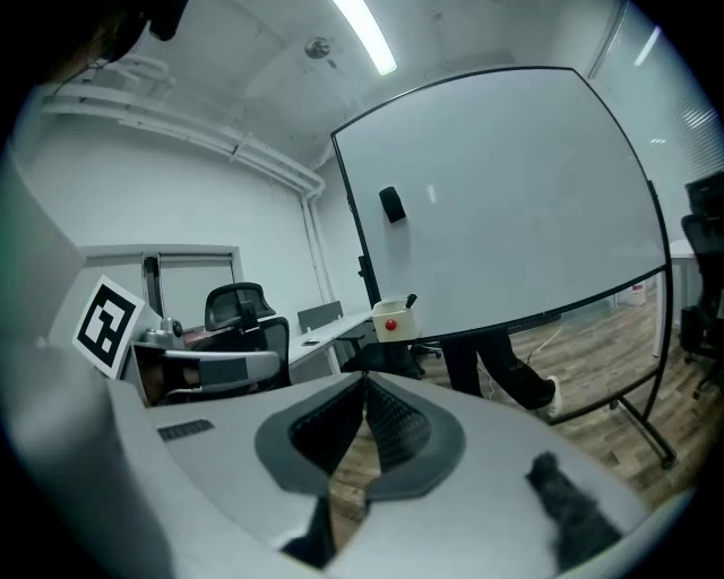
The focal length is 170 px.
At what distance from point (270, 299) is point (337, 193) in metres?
1.861

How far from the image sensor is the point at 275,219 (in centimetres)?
196.1

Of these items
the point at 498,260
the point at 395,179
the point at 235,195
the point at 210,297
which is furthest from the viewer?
the point at 235,195

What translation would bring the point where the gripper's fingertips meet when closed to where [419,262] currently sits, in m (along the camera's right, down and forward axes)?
(0.172, -0.131, 0.389)

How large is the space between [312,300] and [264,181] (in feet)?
5.741

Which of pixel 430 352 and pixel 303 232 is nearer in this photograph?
pixel 430 352

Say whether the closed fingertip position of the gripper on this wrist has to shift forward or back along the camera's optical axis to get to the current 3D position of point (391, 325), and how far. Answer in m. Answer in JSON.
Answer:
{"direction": "forward", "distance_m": 0.325}

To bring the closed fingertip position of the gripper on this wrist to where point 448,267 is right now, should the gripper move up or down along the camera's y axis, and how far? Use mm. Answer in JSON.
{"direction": "up", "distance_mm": 115}

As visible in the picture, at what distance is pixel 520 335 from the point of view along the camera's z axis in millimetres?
1651

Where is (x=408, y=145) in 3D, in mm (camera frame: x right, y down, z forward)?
(149, -476, 458)

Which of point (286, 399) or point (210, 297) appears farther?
point (210, 297)

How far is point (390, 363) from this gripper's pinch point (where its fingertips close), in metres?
1.245

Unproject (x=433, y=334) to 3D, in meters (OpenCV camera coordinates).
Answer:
(0.215, 0.140, 0.495)

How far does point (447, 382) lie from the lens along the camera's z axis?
4.645 ft

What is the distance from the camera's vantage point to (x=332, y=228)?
252.5 centimetres

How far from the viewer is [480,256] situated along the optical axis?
0.416m

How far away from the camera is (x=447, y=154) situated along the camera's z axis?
0.413m

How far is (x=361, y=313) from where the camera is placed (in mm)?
2299

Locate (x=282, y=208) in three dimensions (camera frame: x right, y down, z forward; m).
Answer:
(-1.122, -1.103, 2.089)

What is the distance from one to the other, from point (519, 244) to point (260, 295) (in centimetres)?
106.5

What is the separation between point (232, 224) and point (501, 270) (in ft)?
6.910

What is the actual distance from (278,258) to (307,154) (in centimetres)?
194.0

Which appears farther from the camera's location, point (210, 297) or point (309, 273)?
point (309, 273)

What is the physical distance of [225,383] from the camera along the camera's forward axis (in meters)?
0.101

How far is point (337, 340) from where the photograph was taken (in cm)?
140.3

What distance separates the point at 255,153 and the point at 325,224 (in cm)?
139.5

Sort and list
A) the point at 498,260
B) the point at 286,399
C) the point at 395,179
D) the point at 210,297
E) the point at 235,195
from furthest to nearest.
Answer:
1. the point at 235,195
2. the point at 210,297
3. the point at 395,179
4. the point at 498,260
5. the point at 286,399
